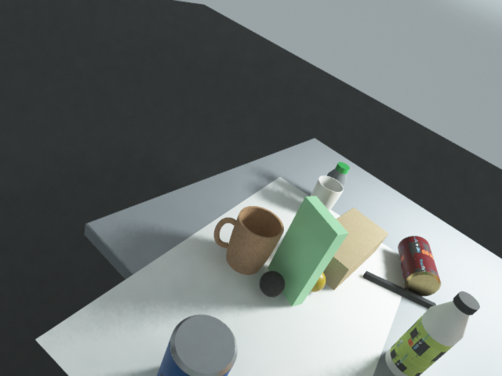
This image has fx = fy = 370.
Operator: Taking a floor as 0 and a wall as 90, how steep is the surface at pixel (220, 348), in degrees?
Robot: 0
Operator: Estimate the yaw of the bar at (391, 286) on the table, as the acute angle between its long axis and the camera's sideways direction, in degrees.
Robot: 17
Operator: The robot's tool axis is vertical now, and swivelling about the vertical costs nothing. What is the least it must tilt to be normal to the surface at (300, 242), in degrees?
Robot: 90
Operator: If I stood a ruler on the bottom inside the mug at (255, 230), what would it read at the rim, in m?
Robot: 0.09
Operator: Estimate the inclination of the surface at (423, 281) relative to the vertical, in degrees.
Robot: 0
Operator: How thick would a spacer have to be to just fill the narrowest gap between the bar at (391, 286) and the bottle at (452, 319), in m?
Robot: 0.13
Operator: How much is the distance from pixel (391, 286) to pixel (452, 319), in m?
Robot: 0.22
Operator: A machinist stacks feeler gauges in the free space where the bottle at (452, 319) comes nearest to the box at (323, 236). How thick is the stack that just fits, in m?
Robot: 0.15
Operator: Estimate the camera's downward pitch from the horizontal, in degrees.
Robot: 33
